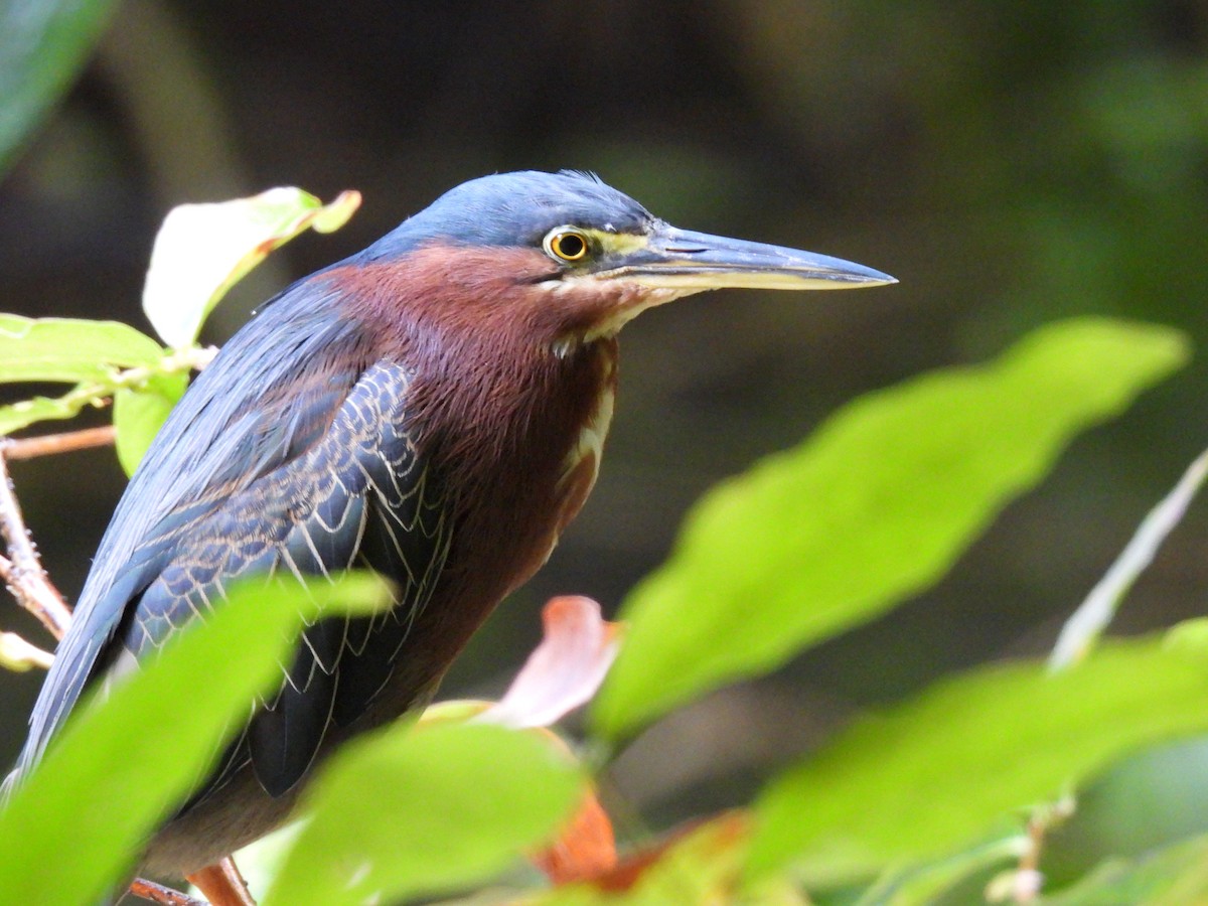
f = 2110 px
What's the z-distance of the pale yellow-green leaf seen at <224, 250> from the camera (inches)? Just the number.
18.3
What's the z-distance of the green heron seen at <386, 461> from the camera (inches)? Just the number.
20.1
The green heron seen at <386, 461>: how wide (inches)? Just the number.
3.6
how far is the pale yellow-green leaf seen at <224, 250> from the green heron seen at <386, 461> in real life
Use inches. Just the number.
2.8
